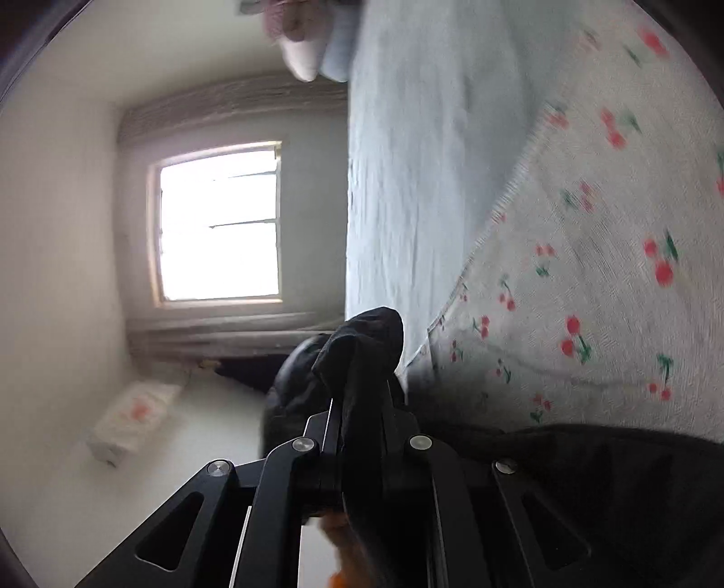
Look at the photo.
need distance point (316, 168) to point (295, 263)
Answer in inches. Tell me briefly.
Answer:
The distance of point (316, 168) from point (295, 263) is about 30.8 in.
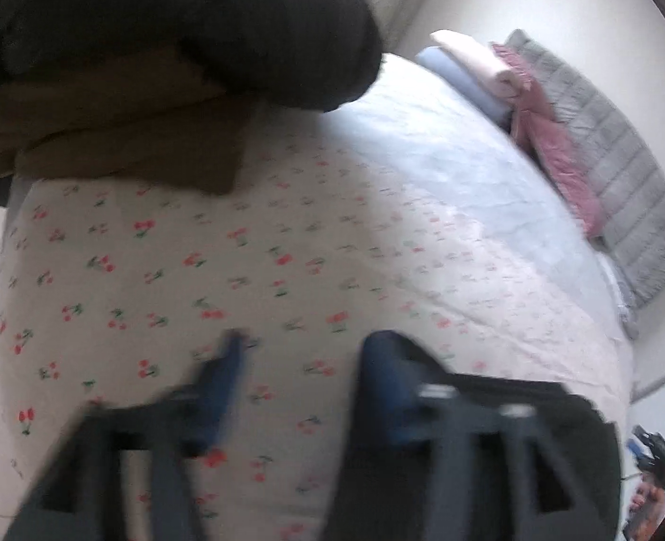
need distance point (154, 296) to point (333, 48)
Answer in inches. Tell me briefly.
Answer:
The distance of point (154, 296) from point (333, 48) is about 9.5 in.
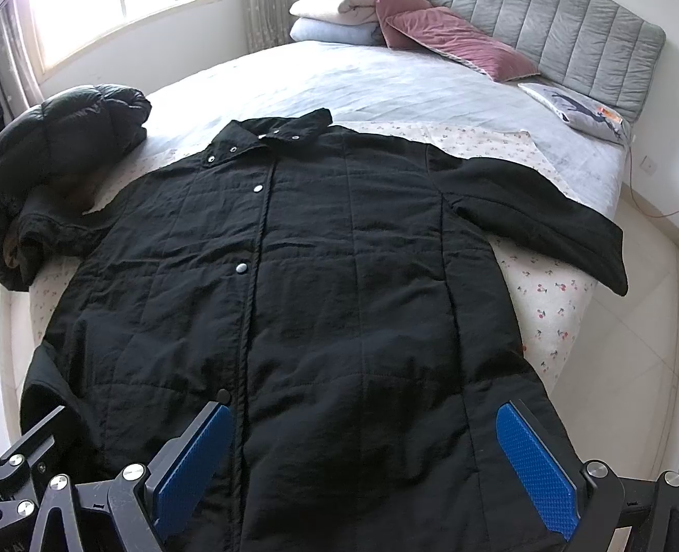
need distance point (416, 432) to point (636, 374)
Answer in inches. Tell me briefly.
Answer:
The distance of point (416, 432) from point (636, 374) is about 45.6 in.
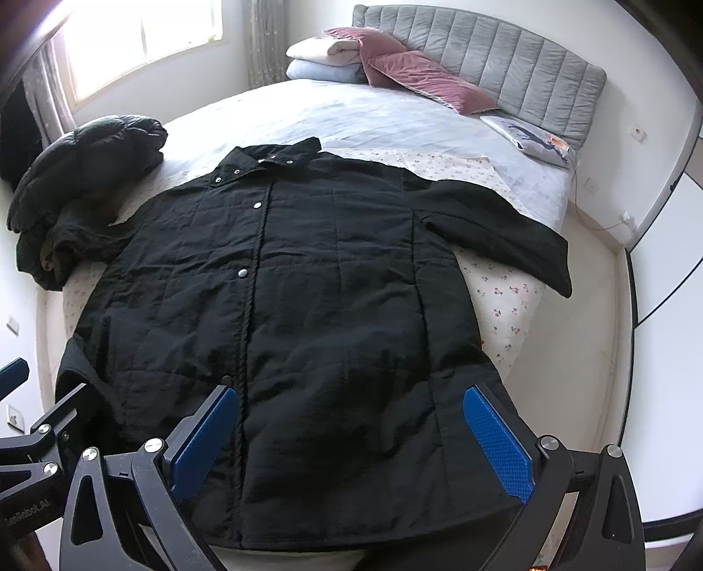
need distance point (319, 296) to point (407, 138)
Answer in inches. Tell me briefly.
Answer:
The distance of point (319, 296) from point (407, 138) is about 25.7 in.
